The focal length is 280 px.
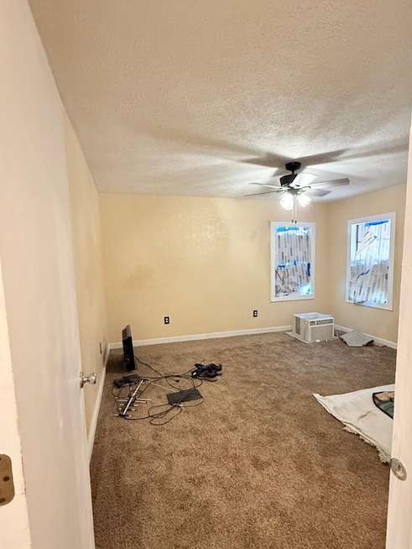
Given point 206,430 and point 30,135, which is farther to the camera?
point 206,430

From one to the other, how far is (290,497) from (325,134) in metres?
2.59

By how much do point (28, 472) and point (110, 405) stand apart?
2415 millimetres

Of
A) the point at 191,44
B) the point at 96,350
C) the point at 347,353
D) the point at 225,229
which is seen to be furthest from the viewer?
the point at 225,229

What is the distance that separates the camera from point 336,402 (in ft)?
8.32

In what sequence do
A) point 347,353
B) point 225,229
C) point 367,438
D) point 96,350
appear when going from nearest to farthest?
point 367,438
point 96,350
point 347,353
point 225,229

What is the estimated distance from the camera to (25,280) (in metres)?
0.59

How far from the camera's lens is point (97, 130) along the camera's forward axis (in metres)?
2.22

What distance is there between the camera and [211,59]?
1.47 meters

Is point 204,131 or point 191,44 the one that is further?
point 204,131

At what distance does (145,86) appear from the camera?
5.55ft

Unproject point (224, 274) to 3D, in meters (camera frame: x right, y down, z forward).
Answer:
(0.32, 0.01, 4.80)

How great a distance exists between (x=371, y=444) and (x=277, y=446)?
2.27ft

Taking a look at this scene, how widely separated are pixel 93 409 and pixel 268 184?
3.14 meters

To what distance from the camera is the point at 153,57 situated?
1458 mm

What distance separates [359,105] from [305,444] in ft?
7.88

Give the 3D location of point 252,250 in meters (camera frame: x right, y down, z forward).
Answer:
(0.81, -0.40, 4.92)

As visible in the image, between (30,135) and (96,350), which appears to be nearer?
(30,135)

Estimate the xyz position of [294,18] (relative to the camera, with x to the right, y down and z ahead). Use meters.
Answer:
(0.37, -1.07, 1.23)

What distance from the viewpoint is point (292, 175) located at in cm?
300

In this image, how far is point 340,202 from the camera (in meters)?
5.01

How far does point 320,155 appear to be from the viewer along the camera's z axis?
2770mm

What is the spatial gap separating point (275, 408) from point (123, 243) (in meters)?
3.09
